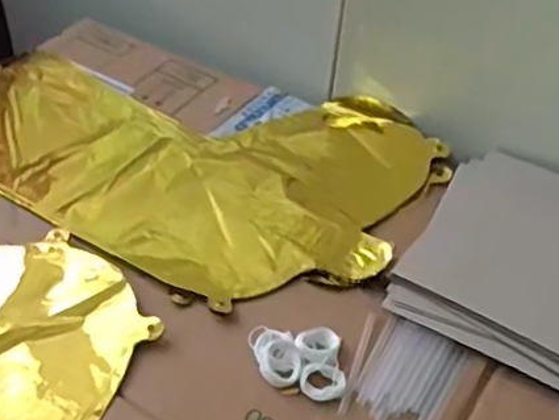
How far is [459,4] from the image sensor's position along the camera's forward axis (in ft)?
2.480

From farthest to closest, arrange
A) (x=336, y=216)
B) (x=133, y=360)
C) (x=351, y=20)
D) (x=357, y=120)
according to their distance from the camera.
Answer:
(x=351, y=20) > (x=357, y=120) > (x=336, y=216) > (x=133, y=360)

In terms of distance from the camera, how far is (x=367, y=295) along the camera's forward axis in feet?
1.674

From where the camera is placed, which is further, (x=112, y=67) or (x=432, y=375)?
(x=112, y=67)

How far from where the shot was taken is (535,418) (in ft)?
1.483

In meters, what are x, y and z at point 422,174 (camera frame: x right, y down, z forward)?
(0.110, -0.026, 0.605)

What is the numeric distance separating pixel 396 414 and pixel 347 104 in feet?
1.016

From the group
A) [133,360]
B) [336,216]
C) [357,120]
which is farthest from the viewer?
[357,120]

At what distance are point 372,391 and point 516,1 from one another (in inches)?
17.96

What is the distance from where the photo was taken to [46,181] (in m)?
0.569

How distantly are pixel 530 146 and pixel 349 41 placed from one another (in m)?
0.197

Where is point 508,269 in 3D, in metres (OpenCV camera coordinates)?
(0.204, 0.055, 0.701)

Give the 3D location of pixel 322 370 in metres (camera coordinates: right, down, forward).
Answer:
(0.026, 0.098, 0.456)

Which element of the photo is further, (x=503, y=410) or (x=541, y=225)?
(x=541, y=225)

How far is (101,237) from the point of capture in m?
0.530

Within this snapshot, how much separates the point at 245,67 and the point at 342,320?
0.732 meters

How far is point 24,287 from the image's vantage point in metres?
0.489

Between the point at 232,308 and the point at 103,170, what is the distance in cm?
17.2

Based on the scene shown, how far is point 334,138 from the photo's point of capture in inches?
25.10

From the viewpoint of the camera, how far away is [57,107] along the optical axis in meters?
0.651

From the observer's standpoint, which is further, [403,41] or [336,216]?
[403,41]

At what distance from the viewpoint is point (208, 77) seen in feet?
2.272

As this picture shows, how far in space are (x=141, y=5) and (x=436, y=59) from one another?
49.0 centimetres
